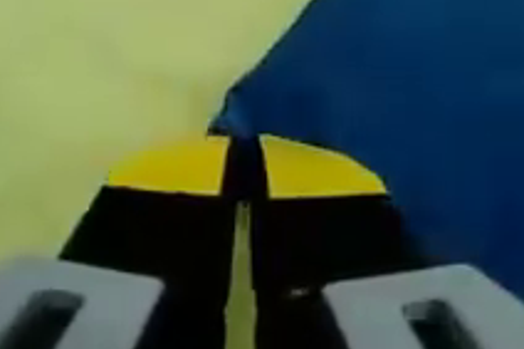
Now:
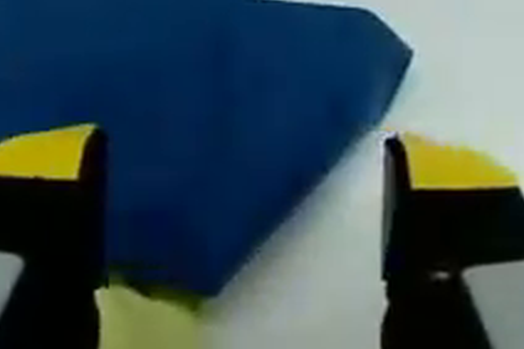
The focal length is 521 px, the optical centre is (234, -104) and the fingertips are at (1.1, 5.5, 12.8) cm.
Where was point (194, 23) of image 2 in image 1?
out of view
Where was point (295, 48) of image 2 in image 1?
out of view
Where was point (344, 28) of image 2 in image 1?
out of view
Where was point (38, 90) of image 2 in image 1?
[438, 60]
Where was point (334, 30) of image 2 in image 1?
out of view
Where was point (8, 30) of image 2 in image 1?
out of view
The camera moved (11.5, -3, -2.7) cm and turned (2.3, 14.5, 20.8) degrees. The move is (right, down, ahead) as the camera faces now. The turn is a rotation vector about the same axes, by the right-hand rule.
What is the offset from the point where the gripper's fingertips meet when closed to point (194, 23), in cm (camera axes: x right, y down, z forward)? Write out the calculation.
In image 1: out of view, so can't triangulate
Estimated depth ≈ 17.0 cm
Right of the camera ≈ -1.4 cm
Down from the camera ≈ 4.3 cm
Offset = (right, down, depth) − fingertips = (-1.4, 4.3, 17.0) − (1.1, 5.5, 12.8) = (-2.5, -1.2, 4.2) cm
Would the fingertips close on that exact spot? no
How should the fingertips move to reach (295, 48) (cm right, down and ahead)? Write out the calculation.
In image 1: out of view, so can't triangulate
Estimated depth ≈ 15.4 cm
Right of the camera ≈ 1.9 cm
Down from the camera ≈ 4.7 cm
Offset = (right, down, depth) − fingertips = (1.9, 4.7, 15.4) − (1.1, 5.5, 12.8) = (0.8, -0.8, 2.6) cm
Would the fingertips close on that exact spot? no
